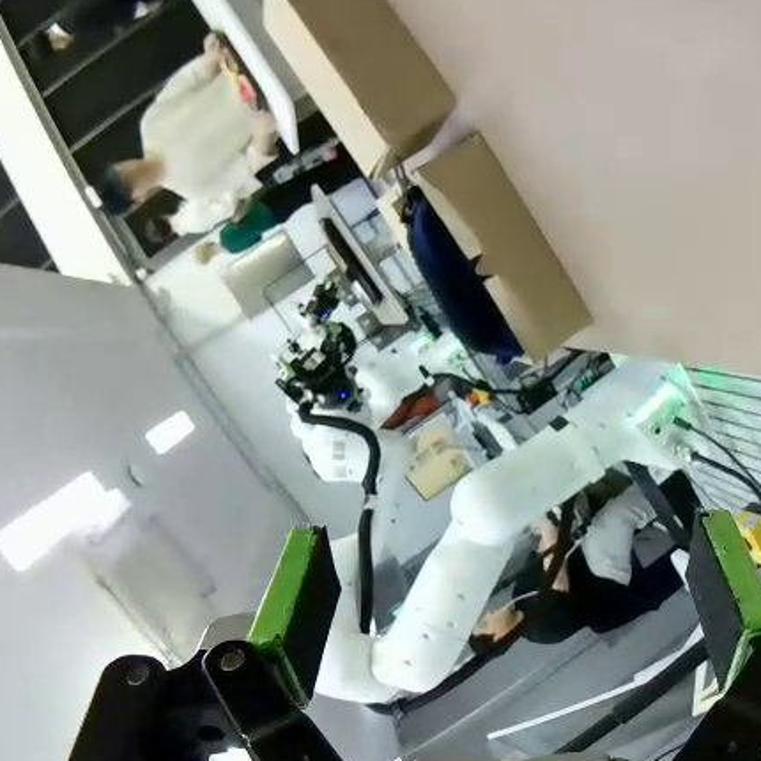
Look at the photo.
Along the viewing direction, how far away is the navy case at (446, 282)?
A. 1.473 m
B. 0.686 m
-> B
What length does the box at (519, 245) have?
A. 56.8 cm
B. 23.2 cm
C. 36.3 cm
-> B
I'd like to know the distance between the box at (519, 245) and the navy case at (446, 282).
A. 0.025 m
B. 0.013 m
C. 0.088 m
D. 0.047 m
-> C
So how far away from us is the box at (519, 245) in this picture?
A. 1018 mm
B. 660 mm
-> B
